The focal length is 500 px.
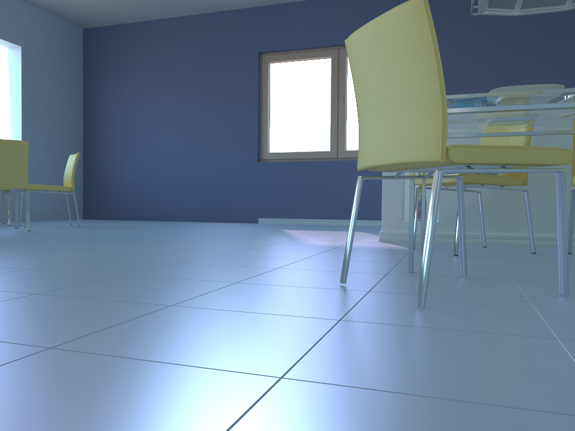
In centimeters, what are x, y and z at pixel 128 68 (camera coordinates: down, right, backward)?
(-187, -202, -631)

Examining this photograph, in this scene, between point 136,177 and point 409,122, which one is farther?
point 136,177

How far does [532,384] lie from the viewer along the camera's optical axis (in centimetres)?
65

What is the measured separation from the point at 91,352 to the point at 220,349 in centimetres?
20

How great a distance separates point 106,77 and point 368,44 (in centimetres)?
588

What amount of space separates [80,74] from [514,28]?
17.0 ft

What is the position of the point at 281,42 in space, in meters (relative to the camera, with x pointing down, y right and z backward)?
(-1.96, -0.07, -5.65)

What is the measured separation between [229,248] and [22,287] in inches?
51.1

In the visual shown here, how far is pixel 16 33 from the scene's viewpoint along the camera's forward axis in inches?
219

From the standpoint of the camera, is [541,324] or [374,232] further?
[374,232]

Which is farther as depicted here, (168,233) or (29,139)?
(29,139)

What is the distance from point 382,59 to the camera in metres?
1.25

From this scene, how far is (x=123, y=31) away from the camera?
6.32 m

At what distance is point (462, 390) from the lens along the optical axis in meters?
0.63

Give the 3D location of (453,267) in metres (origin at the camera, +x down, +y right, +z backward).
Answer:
(0.19, 0.62, -1.87)

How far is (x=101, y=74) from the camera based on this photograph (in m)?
6.45

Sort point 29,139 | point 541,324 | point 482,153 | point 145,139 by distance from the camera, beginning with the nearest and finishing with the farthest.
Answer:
point 541,324
point 482,153
point 29,139
point 145,139

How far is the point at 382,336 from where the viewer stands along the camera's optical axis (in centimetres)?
88

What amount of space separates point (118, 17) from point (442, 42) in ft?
12.7

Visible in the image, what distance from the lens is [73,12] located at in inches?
235

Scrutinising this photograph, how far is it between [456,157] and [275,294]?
0.55 meters

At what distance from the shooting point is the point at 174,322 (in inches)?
37.9

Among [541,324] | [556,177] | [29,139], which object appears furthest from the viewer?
[29,139]
